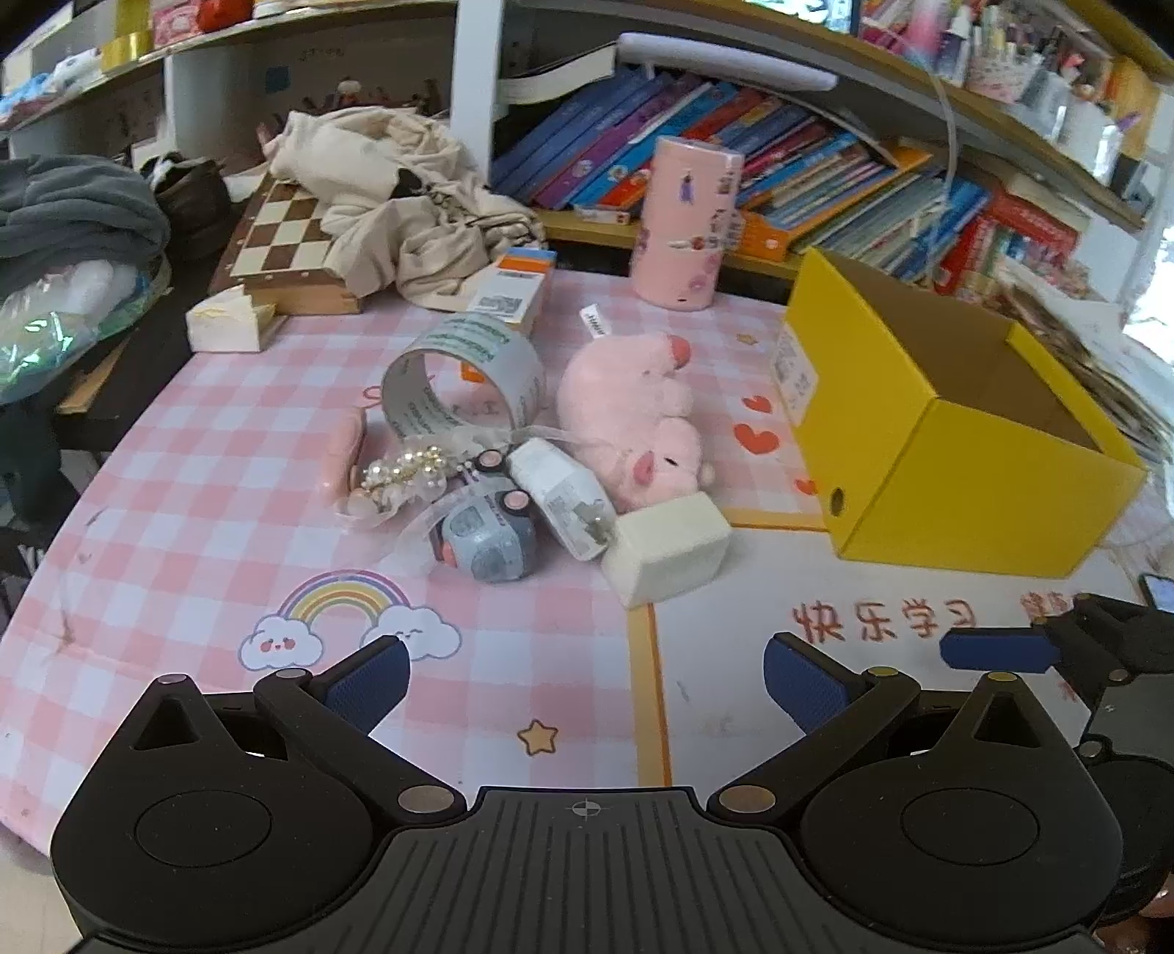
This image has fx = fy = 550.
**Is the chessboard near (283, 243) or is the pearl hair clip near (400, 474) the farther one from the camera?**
chessboard

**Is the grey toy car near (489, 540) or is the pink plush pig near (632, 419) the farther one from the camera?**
pink plush pig

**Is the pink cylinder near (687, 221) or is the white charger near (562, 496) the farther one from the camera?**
pink cylinder

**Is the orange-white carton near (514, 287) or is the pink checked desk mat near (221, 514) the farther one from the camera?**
orange-white carton

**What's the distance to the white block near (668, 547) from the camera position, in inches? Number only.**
9.5

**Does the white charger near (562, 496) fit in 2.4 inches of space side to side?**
yes

